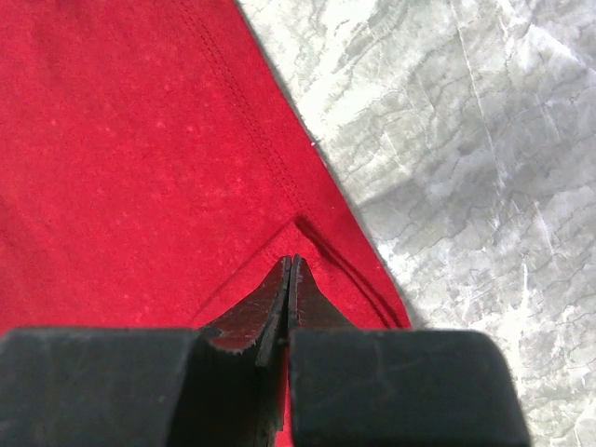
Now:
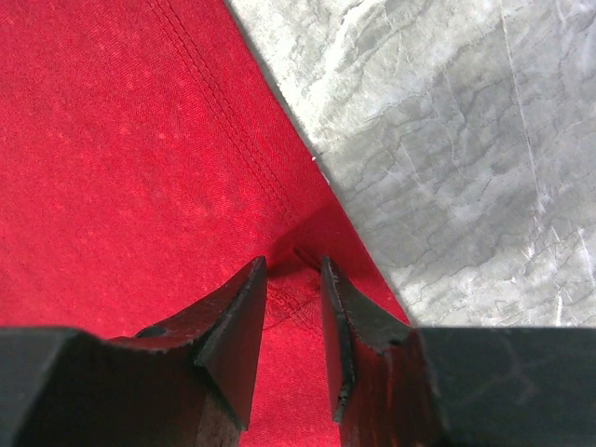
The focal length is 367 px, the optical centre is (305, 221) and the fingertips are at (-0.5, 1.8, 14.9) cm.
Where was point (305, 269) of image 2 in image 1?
[305, 241]
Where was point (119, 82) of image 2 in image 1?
[158, 85]
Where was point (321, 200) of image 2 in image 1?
[319, 180]
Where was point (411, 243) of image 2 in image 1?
[395, 218]
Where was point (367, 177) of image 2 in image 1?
[357, 160]
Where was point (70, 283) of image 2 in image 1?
[103, 262]
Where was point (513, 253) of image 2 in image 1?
[482, 225]
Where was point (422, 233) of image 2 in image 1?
[404, 208]
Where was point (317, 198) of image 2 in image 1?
[315, 178]
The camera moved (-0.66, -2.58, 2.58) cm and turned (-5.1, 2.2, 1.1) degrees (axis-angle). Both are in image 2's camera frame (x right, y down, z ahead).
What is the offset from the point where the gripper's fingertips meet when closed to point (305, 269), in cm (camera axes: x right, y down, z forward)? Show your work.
Same point in image 1: (305, 241)
Lens distortion: small
With the camera's turn undone = (305, 241) rotated by (5.1, -2.2, -1.1) degrees = (291, 208)
Shift in y = 208 - 269 = -61 px
Pixels from centre = 208 - 221 = -13 px
Depth = (focal length * move down - pixels from centre * move ahead) / shift = (367 * (-2.58) - (-13) * 2.58) / (-61) = (-946.86 - (-33.54)) / (-61) = -913.32 / (-61) = 15.0 cm
Right of the camera = (x - centre x) * depth / focal length = (305 - 305) * 15.0 / 367 = 0.0 cm
Down from the camera = (y - centre y) * depth / focal length = (269 - 221) * 15.0 / 367 = 2.0 cm
Offset = (right, down, depth) - fingertips = (0.0, 2.0, 15.0) - (-0.5, 1.8, 14.9) = (0.5, 0.2, 0.1) cm
Between the fingers? yes
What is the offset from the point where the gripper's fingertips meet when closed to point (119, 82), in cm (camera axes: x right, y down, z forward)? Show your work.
Same point in image 1: (158, 85)
Lens distortion: small
With the camera's turn undone = (158, 85) rotated by (5.1, -2.2, -1.1) degrees = (132, 47)
Shift in y = 47 - 82 = -35 px
Pixels from centre = 47 - 221 = -174 px
Depth = (focal length * move down - pixels from centre * move ahead) / shift = (367 * (-2.58) - (-174) * 2.58) / (-35) = (-946.86 - (-448.92)) / (-35) = -497.94 / (-35) = 14.2 cm
Right of the camera ≈ -7.3 cm
Down from the camera ≈ -5.5 cm
Offset = (right, down, depth) - fingertips = (-7.3, -5.5, 14.2) - (-0.5, 1.8, 14.9) = (-6.8, -7.3, -0.7) cm
Between the fingers? no
